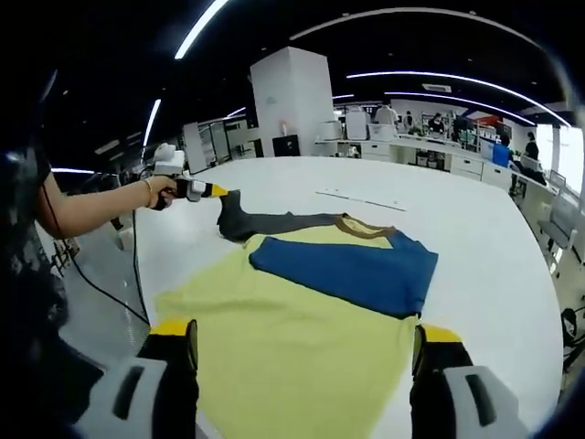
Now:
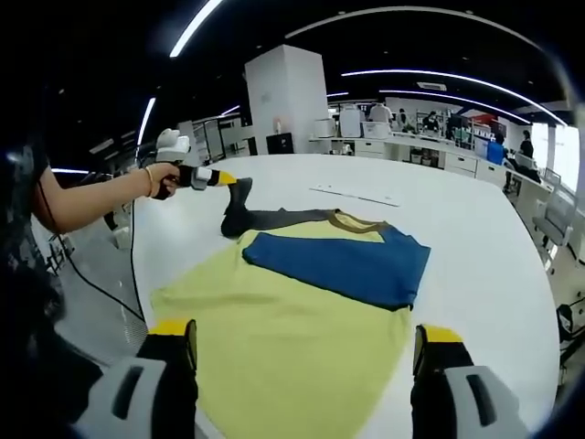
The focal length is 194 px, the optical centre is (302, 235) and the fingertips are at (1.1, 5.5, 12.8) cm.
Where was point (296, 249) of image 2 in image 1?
[303, 254]
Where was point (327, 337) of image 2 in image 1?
[334, 345]
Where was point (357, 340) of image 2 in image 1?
[364, 348]
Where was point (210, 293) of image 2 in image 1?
[216, 297]
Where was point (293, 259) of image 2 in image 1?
[300, 264]
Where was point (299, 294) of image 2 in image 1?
[305, 300]
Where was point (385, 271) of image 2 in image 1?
[392, 277]
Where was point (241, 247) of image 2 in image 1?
[248, 252]
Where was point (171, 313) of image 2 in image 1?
[174, 316]
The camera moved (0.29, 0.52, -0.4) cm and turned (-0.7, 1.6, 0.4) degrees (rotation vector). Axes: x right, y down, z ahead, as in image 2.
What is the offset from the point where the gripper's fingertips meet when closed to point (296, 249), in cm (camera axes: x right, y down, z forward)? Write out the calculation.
Match in image 1: (303, 254)
Lens distortion: small
With the camera's turn undone = (303, 254) rotated by (0.7, -1.6, -0.4) degrees = (298, 252)
Disparity in y = 252 − 249 = 3 px, too small to triangulate
Estimated depth ≈ 34.3 cm
Right of the camera = (x − centre x) × depth ÷ focal length = (296 − 302) × 34.3 ÷ 194 = -1.1 cm
Down from the camera = (y − centre y) × depth ÷ focal length = (249 − 235) × 34.3 ÷ 194 = 2.5 cm
Offset = (right, down, depth) − fingertips = (-1.1, 2.5, 34.3) − (1.1, 5.5, 12.8) = (-2.2, -3.0, 21.5) cm
Between the fingers? no
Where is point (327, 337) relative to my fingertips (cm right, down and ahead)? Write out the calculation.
Match in image 1: (334, 345)
Lens distortion: too large to triangulate
Estimated depth ≈ 19.8 cm
Right of the camera ≈ 2.9 cm
Down from the camera ≈ 11.7 cm
Offset = (right, down, depth) − fingertips = (2.9, 11.7, 19.8) − (1.1, 5.5, 12.8) = (1.8, 6.2, 7.0) cm
Between the fingers? no
